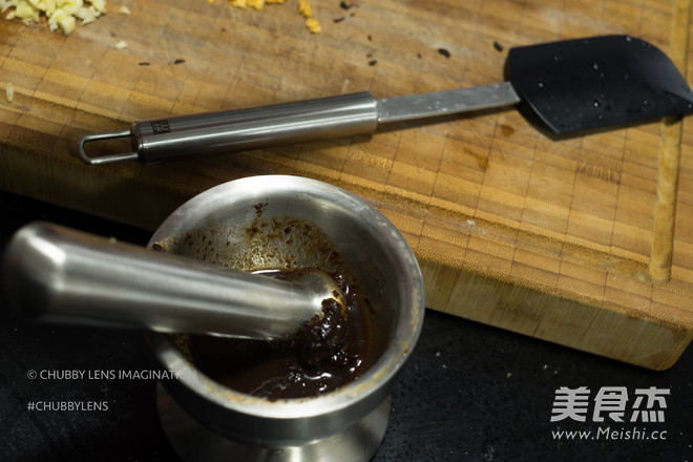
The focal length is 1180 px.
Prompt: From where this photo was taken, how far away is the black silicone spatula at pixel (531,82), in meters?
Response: The depth is 0.637 m.

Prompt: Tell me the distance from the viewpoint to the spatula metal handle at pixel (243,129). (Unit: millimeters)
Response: I'd estimate 579 mm.

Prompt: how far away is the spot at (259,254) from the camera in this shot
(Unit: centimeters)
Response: I'd say 54.7 cm.

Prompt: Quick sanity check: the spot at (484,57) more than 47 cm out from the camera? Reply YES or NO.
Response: YES

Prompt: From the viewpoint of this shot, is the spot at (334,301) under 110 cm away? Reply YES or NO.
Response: YES

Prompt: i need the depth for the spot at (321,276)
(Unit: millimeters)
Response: It's 534 mm away.

